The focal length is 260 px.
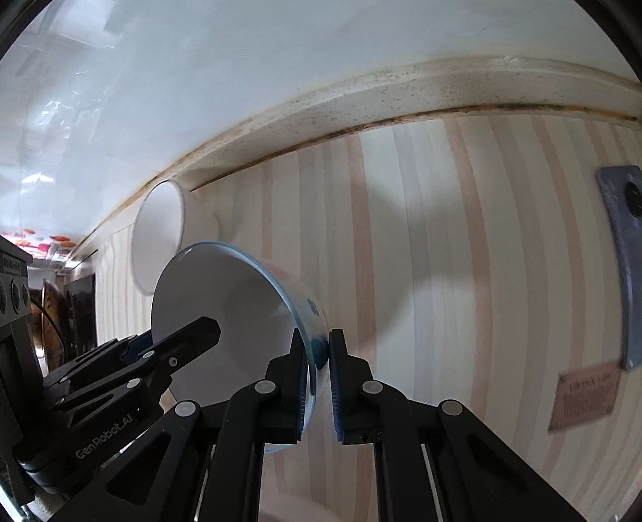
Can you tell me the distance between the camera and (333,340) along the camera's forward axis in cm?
10.4

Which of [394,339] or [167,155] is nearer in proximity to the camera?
[394,339]

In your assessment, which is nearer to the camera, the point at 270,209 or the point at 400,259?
the point at 400,259

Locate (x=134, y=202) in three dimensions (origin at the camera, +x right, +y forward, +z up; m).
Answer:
(-0.255, 0.283, 0.083)

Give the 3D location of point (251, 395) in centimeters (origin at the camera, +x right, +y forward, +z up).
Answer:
(-2.1, 6.7, -3.9)

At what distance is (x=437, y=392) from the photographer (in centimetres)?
14.5

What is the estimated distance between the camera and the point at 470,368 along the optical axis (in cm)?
13.8

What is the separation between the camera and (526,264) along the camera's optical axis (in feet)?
0.427

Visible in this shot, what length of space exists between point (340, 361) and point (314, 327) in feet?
0.076

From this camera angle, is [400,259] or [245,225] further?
[245,225]

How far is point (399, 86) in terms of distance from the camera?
14.6 centimetres

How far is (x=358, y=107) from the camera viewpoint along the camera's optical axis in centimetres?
17.0

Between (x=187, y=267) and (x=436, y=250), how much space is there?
156 millimetres

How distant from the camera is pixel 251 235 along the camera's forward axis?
0.741ft

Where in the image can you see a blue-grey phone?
(629, 260)

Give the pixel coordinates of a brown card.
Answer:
[584,400]

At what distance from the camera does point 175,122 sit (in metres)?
0.174

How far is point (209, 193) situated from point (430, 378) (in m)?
0.271

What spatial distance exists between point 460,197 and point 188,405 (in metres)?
0.184
